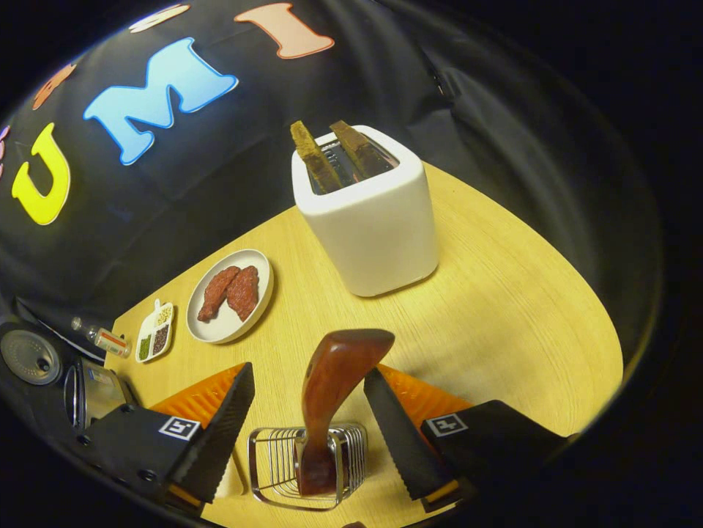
(1) For my depth test, please say which of the point at [398, 260] and the point at [412, 171] is the farther object. Reply in plain English.
Solution: Looking at the point at [398, 260] and the point at [412, 171], the one further back is the point at [398, 260].
(2) Determine whether the point at [280, 326] is located at a distance greater than 200 mm from the camera.
Solution: yes
(3) Relative to the camera, is the point at [459, 253] farther off than the point at [408, 138]?
Solution: no
(4) What's the camera's distance to the point at [128, 186]? Reply in plain English.
Solution: From the lens, the point at [128, 186] is about 330 mm away.
(5) Depth estimate for the point at [426, 201], please. Reply in plain English.
Solution: The point at [426, 201] appears at a camera distance of 188 mm.
